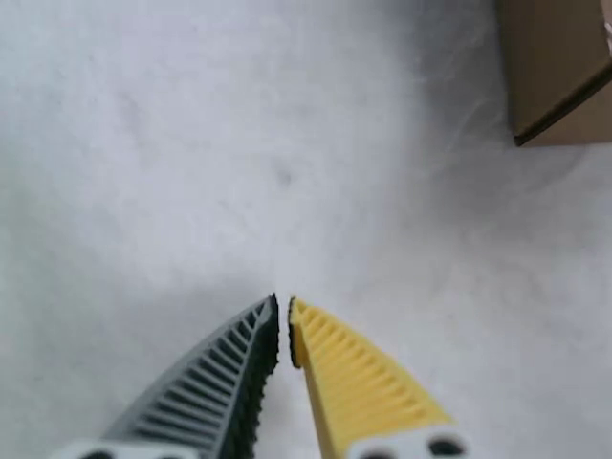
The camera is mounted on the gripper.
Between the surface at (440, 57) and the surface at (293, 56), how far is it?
5.5 cm
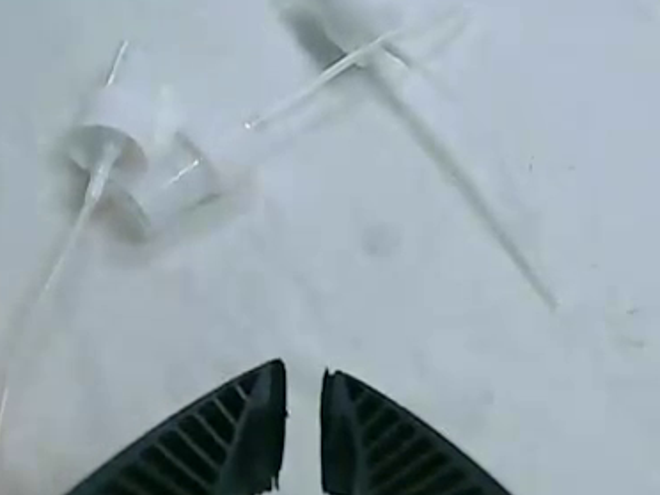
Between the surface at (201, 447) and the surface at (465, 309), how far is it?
13.6 cm
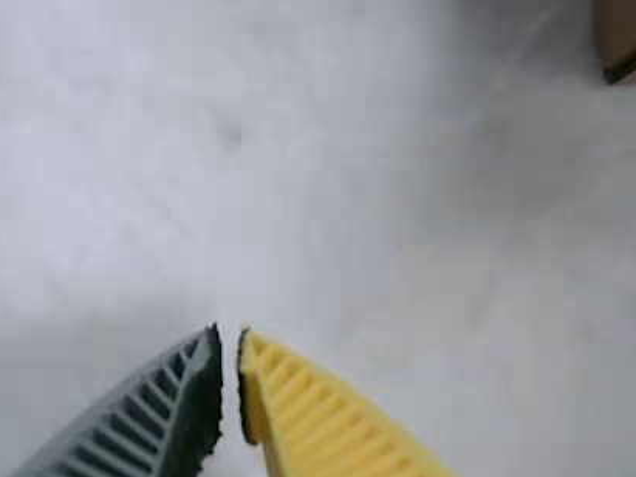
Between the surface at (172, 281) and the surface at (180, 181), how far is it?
2.2 cm
